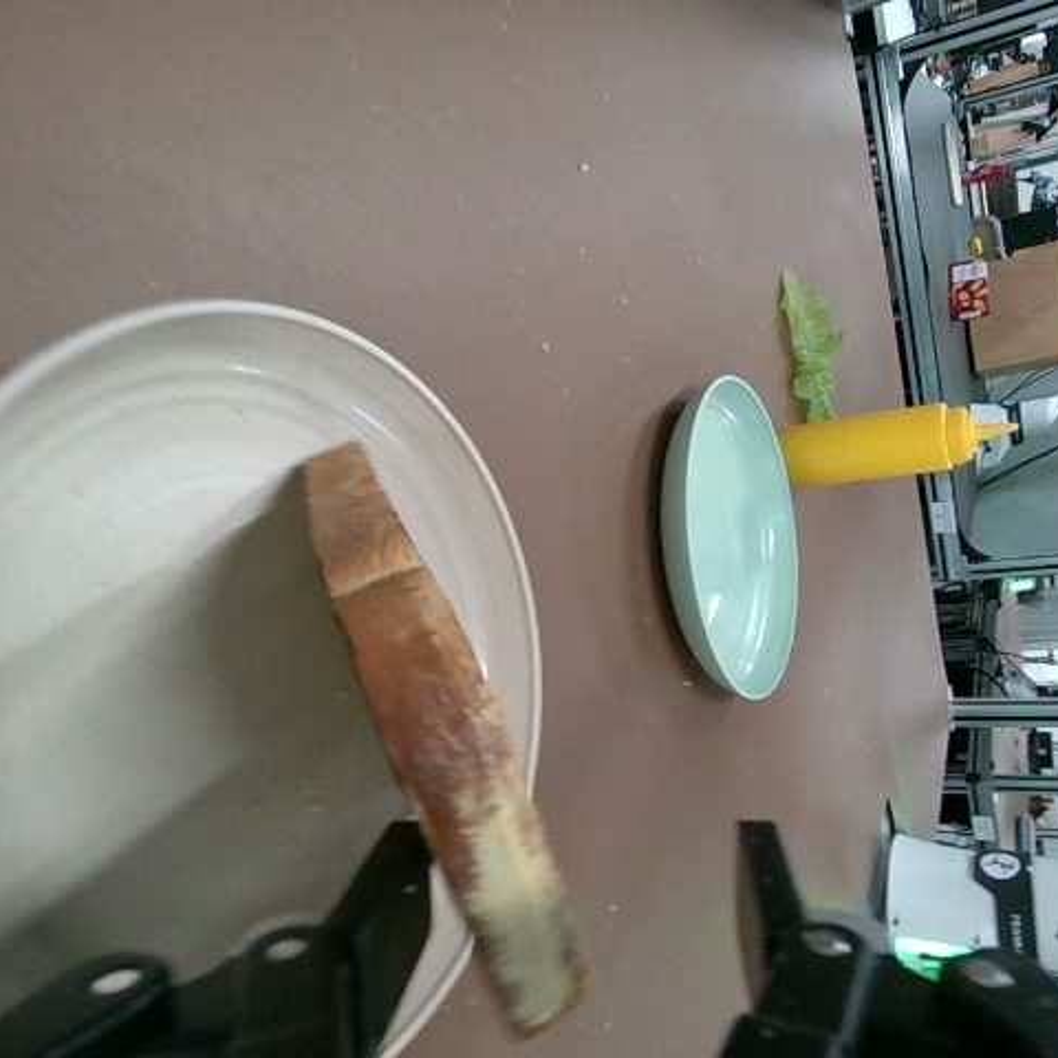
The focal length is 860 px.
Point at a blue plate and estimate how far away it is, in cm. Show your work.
Pixel: (726, 497)
Edge pixels: (713, 381), (745, 697)
Apparent size = √((745 − 713)² + (697 − 381)²) = 318 px
True size ≈ 19.6 cm
Depth = focal length × true size ÷ apparent size = 860 × 19.6 ÷ 318 = 53.0 cm
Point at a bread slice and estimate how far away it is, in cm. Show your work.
Pixel: (433, 699)
Edge pixels: (392, 757), (501, 710)
Apparent size = √((501 − 392)² + (757 − 710)²) = 119 px
True size ≈ 2.0 cm
Depth = focal length × true size ÷ apparent size = 860 × 2.0 ÷ 119 = 14.5 cm
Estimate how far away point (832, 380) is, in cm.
85.5
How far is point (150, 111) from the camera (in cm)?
22.3
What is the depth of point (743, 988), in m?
0.534
